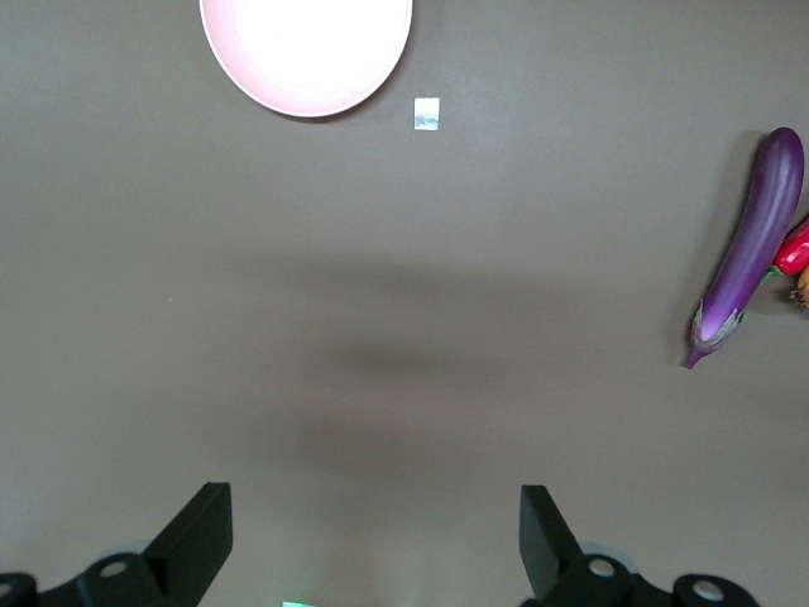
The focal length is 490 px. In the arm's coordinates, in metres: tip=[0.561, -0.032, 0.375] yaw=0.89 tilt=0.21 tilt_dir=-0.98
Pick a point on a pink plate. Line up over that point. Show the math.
Pink plate: pixel (307, 57)
Spot straight below the gripper: (420, 264)
Gap right in the image ≈ -0.107 m
Gap up in the image ≈ 0.208 m
Image right, in the arm's axes = (cos(yaw), sin(yaw)) = (cos(0.89), sin(0.89)) = (0.629, 0.777)
Image up, in the arm's axes = (-sin(yaw), cos(yaw)) = (-0.777, 0.629)
Move = gap right * image right + gap up * image up = -0.107 * (0.629, 0.777) + 0.208 * (-0.777, 0.629) = (-0.229, 0.048) m
Goal = tip + move = (0.561, -0.032) + (-0.229, 0.048) = (0.332, 0.016) m
Length of the move = sqrt((-0.229)^2 + 0.048^2) = 0.234 m
Lined up to begin with (within 0.02 m)? 0.234 >= 0.02, so no
